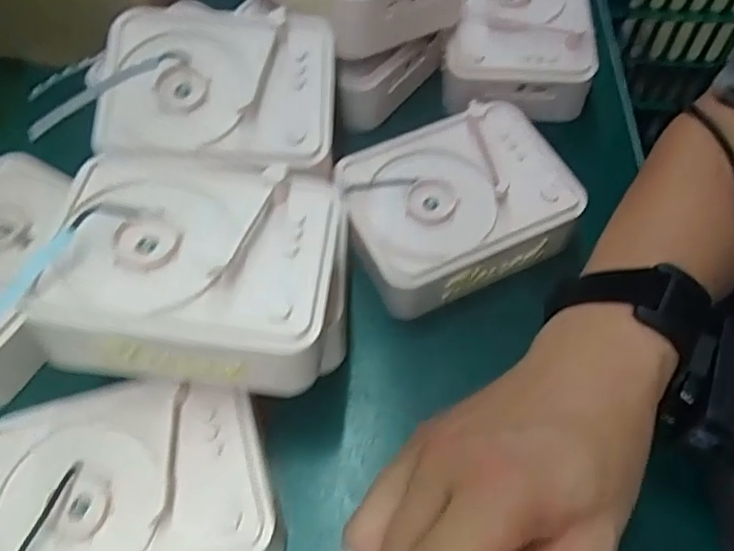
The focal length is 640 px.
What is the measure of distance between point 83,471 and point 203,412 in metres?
0.059

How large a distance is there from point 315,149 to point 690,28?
0.468 metres

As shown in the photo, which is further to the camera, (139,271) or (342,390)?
(342,390)

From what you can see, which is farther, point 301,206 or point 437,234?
point 437,234

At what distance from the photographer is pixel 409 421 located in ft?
1.142

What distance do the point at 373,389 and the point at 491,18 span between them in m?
0.265

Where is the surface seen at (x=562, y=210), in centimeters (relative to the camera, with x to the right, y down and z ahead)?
(10.9, -3.6, 35.5)

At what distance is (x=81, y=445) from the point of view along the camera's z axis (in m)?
0.298

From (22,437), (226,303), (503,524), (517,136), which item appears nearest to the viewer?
(503,524)

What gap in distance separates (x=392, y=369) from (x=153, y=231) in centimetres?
15.0

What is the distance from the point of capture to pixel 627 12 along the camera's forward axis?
2.011 feet

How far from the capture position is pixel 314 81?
35.6 centimetres

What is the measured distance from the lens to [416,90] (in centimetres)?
44.8

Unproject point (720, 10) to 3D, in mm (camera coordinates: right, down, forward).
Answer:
(331, -248, 596)

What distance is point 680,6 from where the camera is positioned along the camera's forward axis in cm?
59.9

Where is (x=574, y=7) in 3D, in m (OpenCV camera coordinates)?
(0.136, -0.176, 0.419)

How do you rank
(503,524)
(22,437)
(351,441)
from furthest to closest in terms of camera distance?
(351,441) > (22,437) > (503,524)

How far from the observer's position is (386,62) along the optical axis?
1.337ft

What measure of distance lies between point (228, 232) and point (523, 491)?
16.6cm

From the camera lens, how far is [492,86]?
41.4cm

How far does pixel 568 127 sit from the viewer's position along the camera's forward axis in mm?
435

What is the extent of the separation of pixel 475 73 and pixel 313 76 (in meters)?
0.117

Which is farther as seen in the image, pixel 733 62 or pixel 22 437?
pixel 733 62
